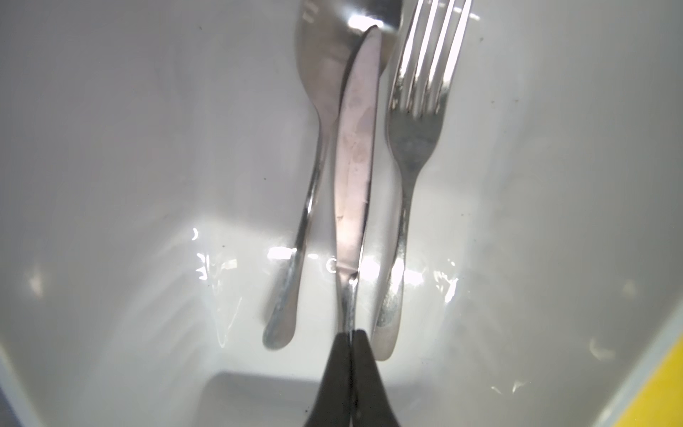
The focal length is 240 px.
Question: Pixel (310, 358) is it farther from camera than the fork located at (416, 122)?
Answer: Yes.

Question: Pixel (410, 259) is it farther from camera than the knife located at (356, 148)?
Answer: Yes.

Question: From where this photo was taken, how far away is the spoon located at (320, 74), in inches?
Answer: About 3.5 inches.

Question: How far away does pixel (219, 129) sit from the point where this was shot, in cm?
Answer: About 10.0 centimetres.

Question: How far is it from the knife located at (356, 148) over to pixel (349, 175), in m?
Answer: About 0.010 metres.

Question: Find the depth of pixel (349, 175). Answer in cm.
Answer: About 9.6 centimetres.

